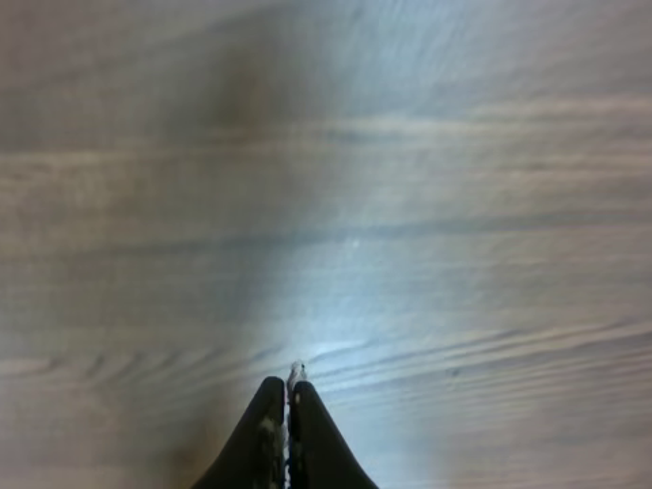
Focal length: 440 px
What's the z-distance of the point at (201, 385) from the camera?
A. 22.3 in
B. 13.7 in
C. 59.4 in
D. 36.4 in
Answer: B
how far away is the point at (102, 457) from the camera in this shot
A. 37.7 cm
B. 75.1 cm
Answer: A
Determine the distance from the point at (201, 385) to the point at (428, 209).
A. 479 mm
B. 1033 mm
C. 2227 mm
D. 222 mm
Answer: D
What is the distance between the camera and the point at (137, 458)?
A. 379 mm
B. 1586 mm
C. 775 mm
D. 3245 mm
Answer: A
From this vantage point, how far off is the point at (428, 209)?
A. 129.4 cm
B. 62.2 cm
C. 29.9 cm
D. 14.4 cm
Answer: C
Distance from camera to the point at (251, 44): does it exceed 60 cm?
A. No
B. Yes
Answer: A
